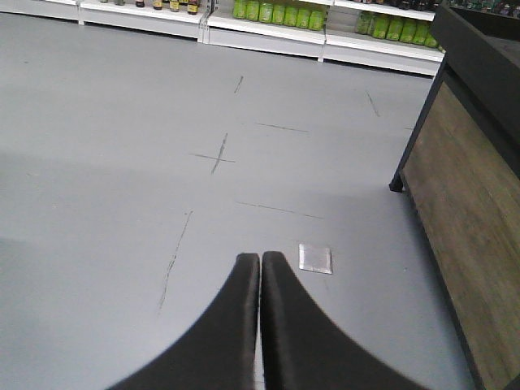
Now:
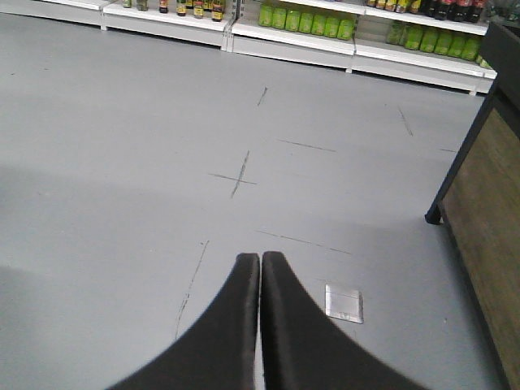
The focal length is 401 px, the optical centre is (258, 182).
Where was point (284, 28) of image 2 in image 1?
[258, 19]
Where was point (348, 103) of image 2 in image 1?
[320, 89]
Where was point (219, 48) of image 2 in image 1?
[196, 40]
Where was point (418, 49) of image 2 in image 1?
[385, 37]
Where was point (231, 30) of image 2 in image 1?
[207, 22]
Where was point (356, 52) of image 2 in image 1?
[326, 41]
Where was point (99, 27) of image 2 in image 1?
[76, 21]
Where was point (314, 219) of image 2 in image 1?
[289, 190]
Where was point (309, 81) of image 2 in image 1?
[282, 70]
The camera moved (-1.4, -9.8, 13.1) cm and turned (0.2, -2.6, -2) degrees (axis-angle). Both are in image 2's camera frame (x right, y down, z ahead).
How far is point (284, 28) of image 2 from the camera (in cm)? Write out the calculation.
In image 1: (258, 19)
Lens distortion: small
With the camera's turn undone = (258, 19) rotated by (-0.2, 2.6, 2) degrees = (282, 21)
Disparity in y = 21 - 28 = -7 px, too small to triangulate
Depth by eye ~ 309.8 cm
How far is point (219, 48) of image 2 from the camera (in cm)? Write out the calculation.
In image 1: (196, 40)
Lens distortion: small
With the camera's turn undone = (196, 40) rotated by (-0.2, 2.6, 2) degrees = (219, 41)
Disparity in y = 41 - 48 = -7 px, too small to triangulate
Depth by eye ~ 307.7 cm
